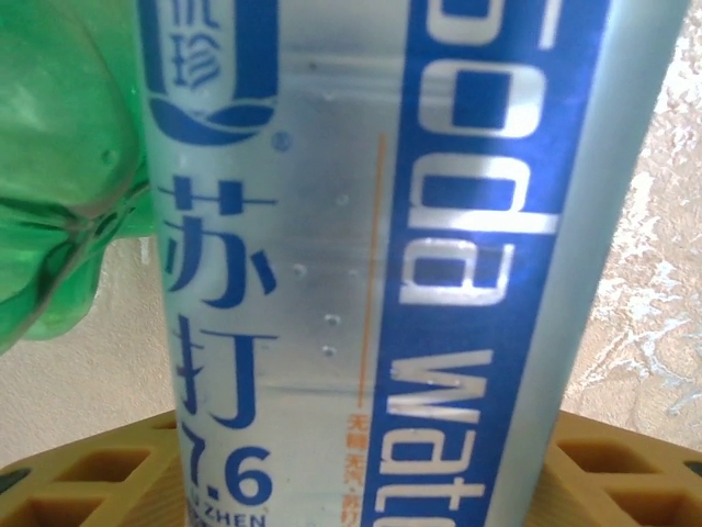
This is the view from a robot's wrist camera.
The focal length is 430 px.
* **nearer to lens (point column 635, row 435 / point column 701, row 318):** point column 635, row 435
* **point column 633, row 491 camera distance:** 5.7 cm
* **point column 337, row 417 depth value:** 5.0 cm
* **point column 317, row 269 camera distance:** 4.4 cm
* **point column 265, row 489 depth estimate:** 5.4 cm
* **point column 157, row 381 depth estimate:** 12.2 cm
